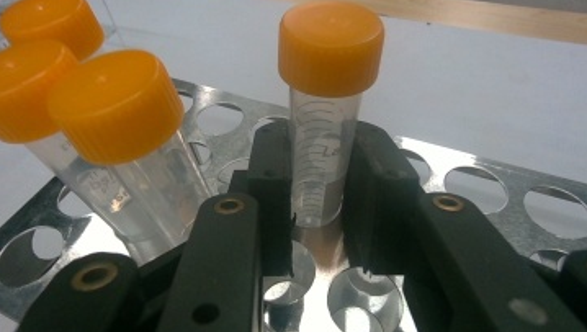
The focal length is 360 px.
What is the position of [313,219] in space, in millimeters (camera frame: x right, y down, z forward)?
(5, 14, 94)

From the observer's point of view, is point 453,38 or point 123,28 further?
point 123,28

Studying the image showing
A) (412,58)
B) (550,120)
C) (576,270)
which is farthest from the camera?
(412,58)

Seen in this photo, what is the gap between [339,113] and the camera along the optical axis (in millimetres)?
68

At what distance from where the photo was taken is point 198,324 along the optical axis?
0.05m

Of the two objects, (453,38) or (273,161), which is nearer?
(273,161)

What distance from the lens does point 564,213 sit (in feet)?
0.62

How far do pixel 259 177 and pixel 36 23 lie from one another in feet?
0.21

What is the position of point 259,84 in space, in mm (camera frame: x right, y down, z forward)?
(-26, -62, 268)

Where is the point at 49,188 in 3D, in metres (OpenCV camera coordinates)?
(-0.082, 0.008, 0.118)

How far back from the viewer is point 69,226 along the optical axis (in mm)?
109

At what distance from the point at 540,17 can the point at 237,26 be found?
304mm

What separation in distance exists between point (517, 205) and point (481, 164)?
1.7 cm

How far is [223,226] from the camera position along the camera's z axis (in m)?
0.07

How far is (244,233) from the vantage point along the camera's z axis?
6.5cm

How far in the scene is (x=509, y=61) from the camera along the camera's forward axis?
0.28 meters

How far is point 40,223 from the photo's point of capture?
110 millimetres

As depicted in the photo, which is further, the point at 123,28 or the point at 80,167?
the point at 123,28

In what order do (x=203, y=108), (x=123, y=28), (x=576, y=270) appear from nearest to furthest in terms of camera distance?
(x=576, y=270), (x=203, y=108), (x=123, y=28)

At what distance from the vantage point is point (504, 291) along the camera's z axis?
51 millimetres

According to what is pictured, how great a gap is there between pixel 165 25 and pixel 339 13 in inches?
12.50

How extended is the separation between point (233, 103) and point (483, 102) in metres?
0.19

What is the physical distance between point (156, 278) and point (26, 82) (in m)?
0.04
